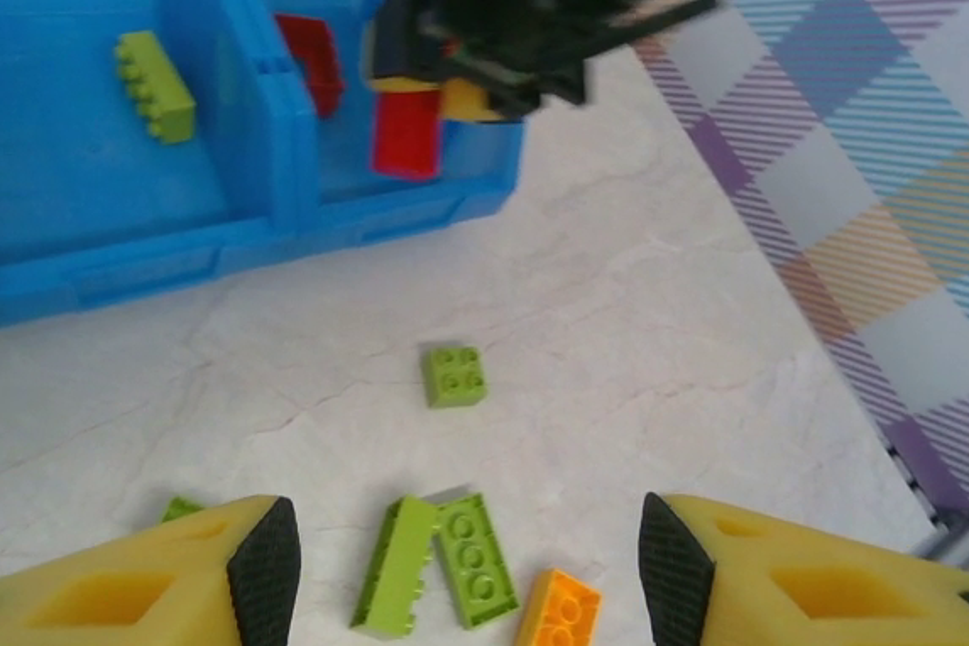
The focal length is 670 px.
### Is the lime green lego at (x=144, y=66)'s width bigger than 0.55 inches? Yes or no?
Yes.

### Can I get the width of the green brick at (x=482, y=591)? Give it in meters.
0.033 meters.

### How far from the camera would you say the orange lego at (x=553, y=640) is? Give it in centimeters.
34.8 centimeters.

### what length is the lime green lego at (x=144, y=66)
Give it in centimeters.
7.1 centimeters.

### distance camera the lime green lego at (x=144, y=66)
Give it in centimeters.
39.6 centimeters.

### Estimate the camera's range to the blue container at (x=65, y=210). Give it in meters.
0.369 meters.

